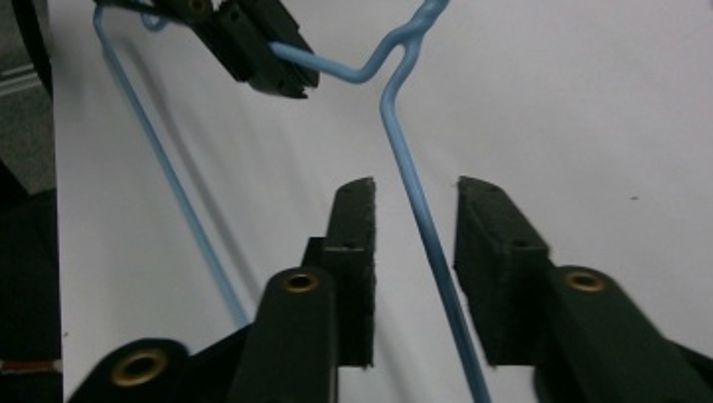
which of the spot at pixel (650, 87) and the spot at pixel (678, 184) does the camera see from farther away The spot at pixel (650, 87)
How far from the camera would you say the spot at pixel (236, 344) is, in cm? Roughly 6.9 cm
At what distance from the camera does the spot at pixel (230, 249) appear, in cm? Roughly 19.0 cm
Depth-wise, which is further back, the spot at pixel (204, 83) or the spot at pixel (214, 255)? The spot at pixel (204, 83)
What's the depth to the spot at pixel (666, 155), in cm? Roughly 19.9 cm
